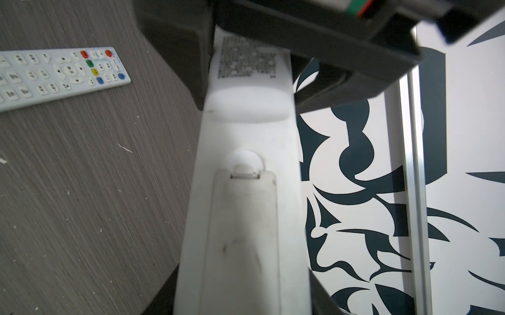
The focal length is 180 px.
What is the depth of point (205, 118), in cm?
7.7
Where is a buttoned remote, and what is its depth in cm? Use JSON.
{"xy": [43, 75], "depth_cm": 19.7}
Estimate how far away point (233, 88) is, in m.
0.08
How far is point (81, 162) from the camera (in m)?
0.23
